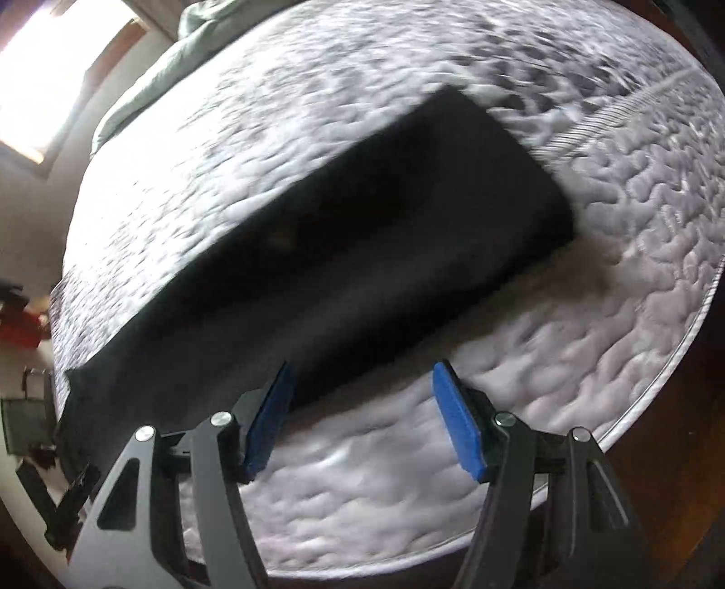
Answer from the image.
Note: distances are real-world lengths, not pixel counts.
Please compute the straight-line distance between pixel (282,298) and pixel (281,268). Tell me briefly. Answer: The distance is about 0.016 meters.
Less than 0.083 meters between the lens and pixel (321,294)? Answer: no
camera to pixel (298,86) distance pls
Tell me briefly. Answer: Depth: 0.201 meters.
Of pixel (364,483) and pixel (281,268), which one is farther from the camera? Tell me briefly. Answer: That's pixel (281,268).
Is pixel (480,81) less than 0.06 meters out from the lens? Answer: no
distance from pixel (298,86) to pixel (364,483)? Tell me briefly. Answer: Close to 0.307 meters.
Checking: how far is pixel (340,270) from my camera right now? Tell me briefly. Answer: Estimated at 0.137 meters.
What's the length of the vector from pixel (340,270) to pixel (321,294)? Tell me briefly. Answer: approx 0.015 meters
